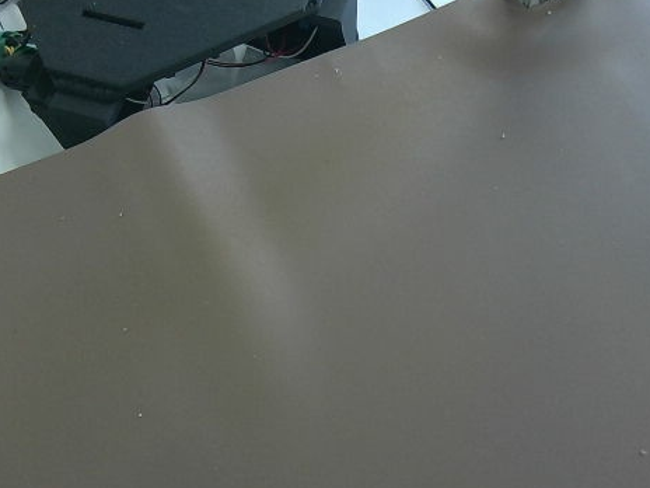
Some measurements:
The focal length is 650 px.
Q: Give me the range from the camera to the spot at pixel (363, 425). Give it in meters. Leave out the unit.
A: 0.409
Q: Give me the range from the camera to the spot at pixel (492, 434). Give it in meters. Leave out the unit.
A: 0.405
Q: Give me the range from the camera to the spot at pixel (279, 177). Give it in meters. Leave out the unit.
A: 0.479
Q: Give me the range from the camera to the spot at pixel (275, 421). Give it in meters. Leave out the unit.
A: 0.412
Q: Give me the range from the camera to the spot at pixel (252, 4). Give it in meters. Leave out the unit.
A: 0.518
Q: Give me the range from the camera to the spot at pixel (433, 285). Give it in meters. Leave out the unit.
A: 0.444
